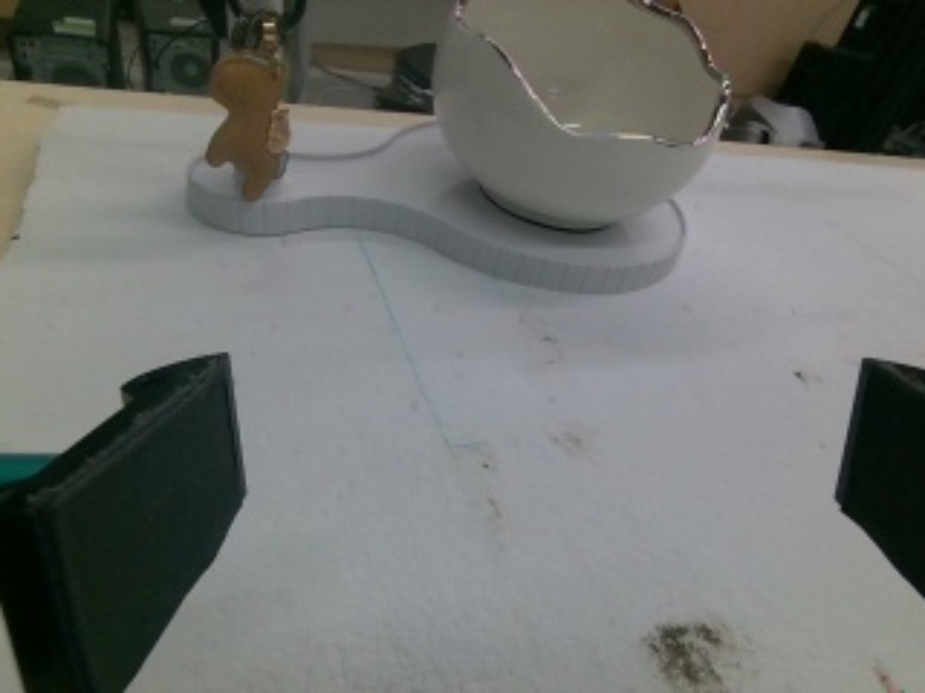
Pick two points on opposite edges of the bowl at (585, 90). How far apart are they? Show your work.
Real size ≈ 12.6 cm
Opposite edges: (437, 115), (726, 115)
Apparent size = 726 − 437 = 289 px
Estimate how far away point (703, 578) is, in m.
0.177
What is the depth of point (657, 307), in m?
0.291
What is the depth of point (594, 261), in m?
0.285
